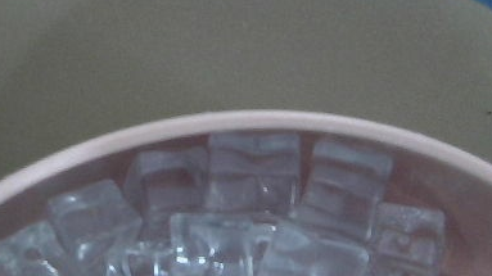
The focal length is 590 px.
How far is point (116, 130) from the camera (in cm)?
21.4
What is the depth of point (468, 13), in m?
0.215
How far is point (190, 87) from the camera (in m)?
0.214
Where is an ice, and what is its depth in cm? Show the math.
Position in the image: (252, 167)
Opposite edges: (210, 171), (298, 175)
Apparent size = √((298 - 210)² + (175 - 171)²) = 88 px
Real size ≈ 2.4 cm
Distance = focal length × real size / apparent size = 590 × 2.4 / 88 = 16.1 cm
